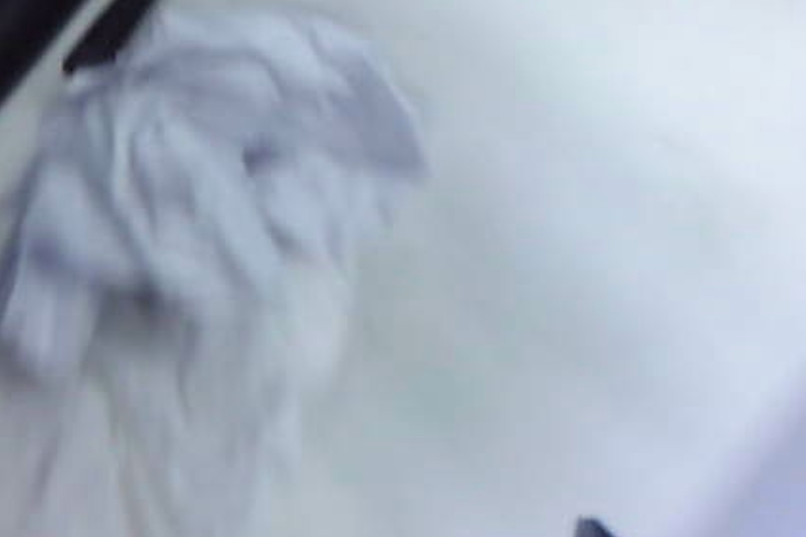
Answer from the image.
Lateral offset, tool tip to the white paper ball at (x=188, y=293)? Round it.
left 3 centimeters
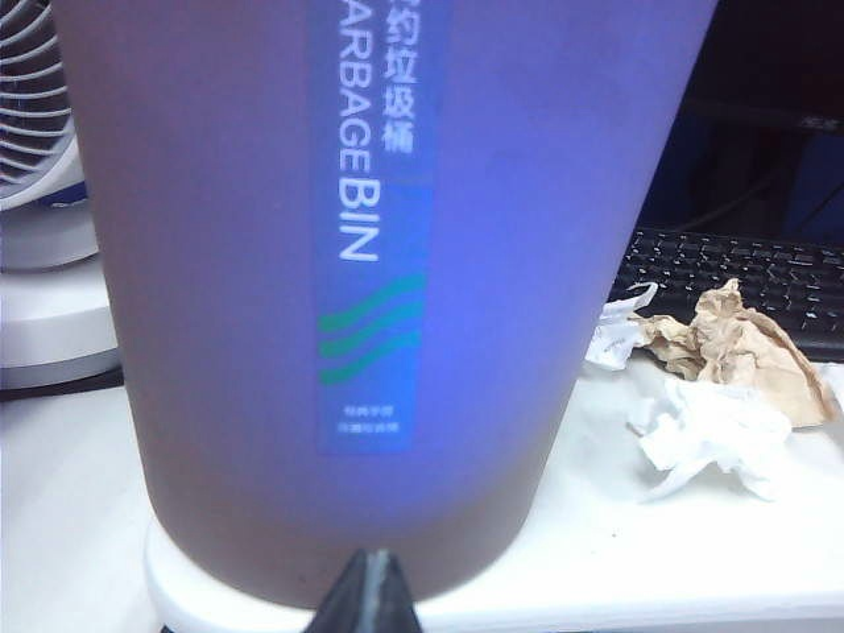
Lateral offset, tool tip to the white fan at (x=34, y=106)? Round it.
left 19 centimeters
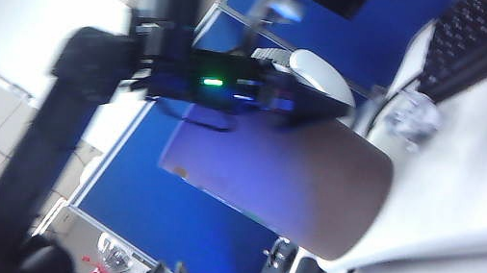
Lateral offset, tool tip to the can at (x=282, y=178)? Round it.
right 9 centimeters
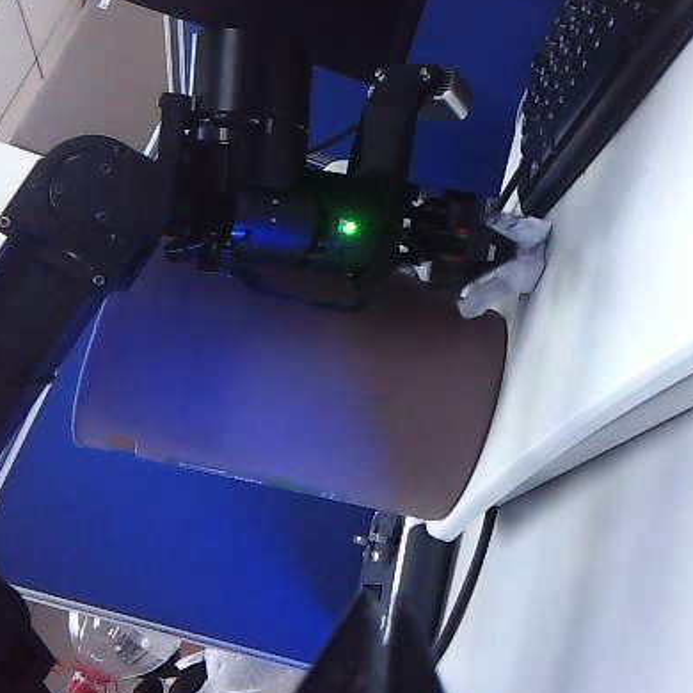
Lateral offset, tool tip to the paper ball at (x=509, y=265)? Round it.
right 4 centimeters
